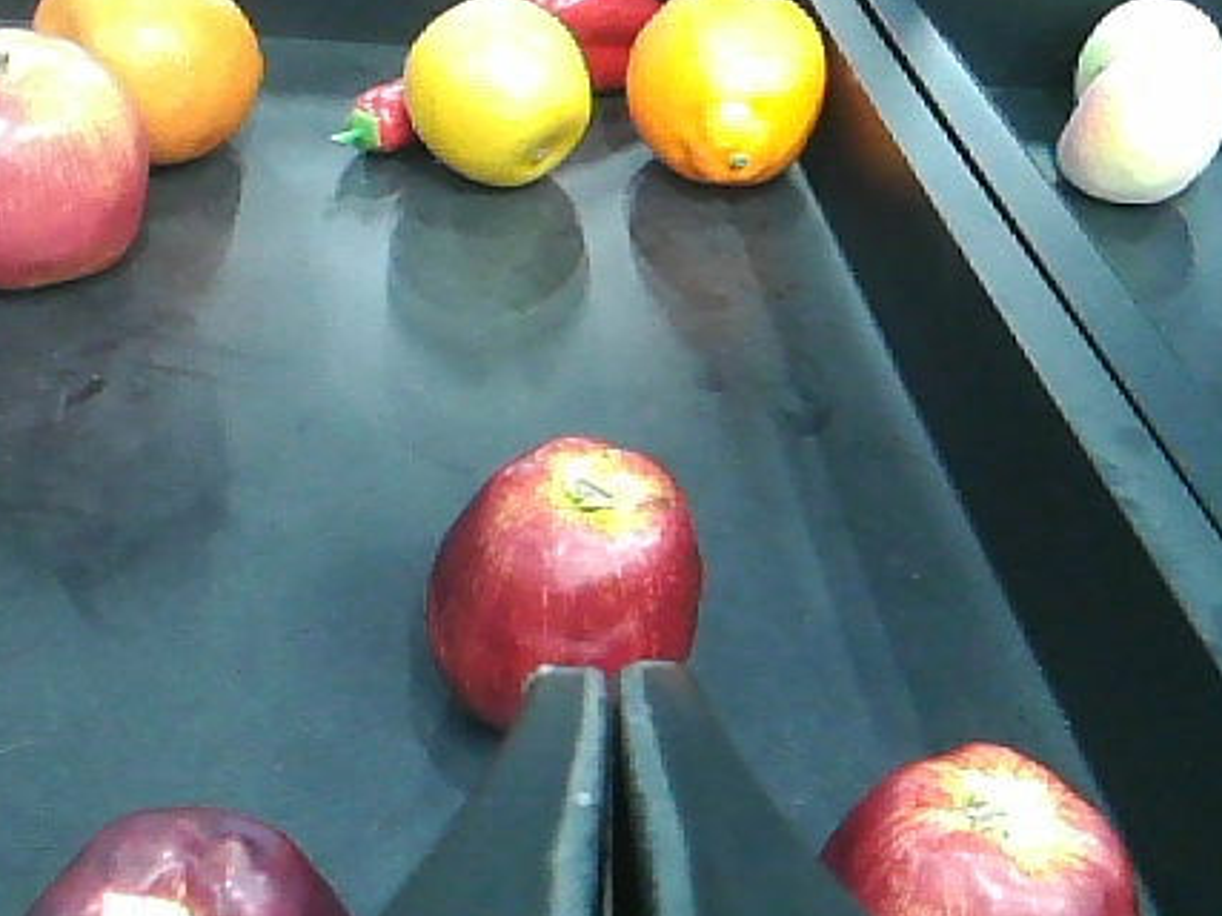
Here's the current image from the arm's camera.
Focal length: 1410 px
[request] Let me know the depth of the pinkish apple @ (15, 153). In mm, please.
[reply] approximately 505 millimeters
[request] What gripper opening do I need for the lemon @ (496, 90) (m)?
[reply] approximately 0.08 meters
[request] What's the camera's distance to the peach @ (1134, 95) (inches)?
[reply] approximately 27 inches
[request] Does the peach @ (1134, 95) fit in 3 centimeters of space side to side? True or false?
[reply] false
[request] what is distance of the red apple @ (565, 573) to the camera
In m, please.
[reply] approximately 0.36 meters
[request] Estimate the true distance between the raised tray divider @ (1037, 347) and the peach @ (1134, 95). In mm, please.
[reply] approximately 262 millimeters
